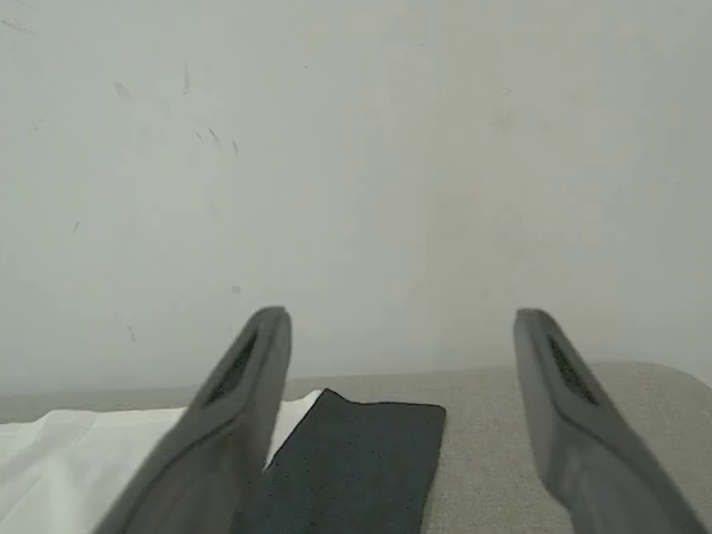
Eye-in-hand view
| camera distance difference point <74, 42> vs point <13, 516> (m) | 0.17 |
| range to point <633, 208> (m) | 0.57 |
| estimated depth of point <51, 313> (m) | 0.67 |
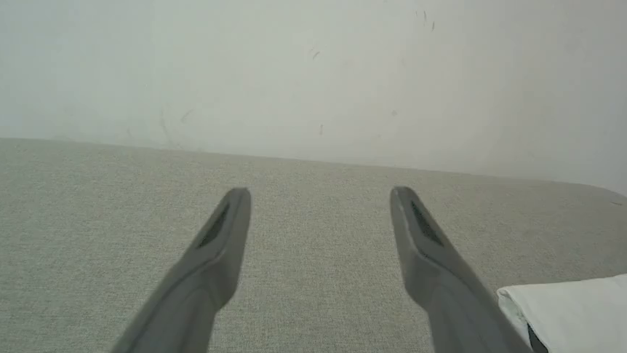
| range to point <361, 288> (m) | 0.30 |
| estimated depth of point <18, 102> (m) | 0.57 |
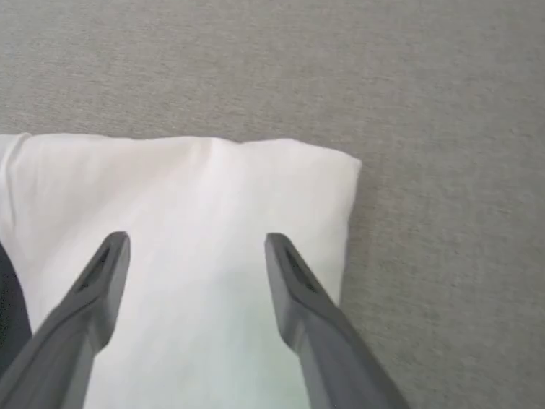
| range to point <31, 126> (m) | 0.22 |
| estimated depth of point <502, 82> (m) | 0.23 |
